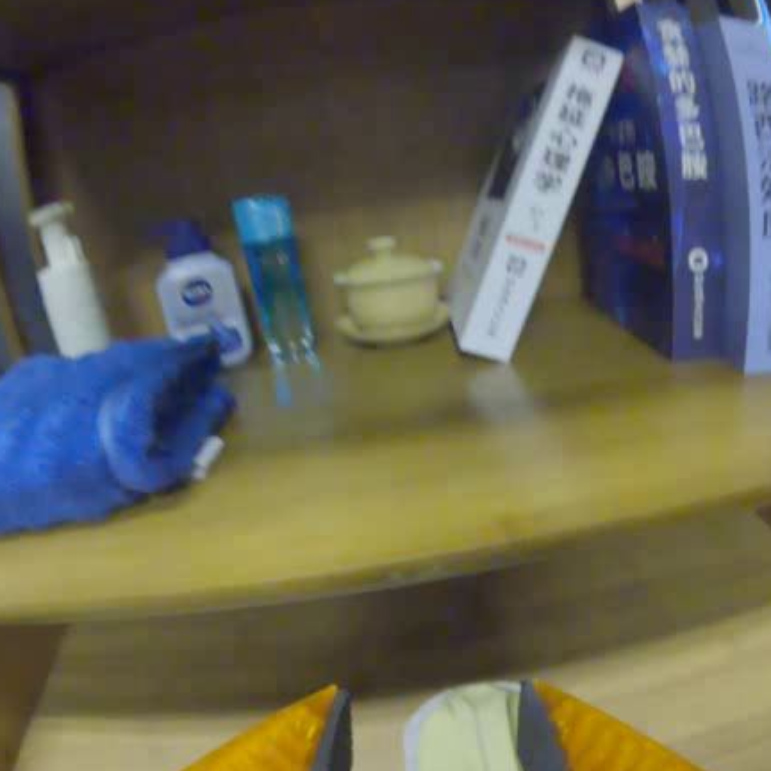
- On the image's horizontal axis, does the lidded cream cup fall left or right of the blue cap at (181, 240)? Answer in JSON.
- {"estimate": "right"}
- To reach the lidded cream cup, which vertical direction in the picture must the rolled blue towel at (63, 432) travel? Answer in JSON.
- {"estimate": "up"}
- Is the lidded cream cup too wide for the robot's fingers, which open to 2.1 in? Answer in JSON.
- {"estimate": true}
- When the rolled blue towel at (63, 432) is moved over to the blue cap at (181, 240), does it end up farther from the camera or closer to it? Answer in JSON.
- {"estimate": "farther"}
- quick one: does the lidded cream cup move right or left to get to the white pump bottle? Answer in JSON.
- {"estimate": "left"}
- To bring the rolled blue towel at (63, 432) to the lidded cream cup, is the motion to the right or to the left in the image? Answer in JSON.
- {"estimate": "right"}
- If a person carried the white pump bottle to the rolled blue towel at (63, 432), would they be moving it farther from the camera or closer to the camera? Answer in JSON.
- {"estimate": "closer"}
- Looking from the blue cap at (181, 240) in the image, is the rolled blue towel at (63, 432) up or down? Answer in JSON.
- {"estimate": "down"}
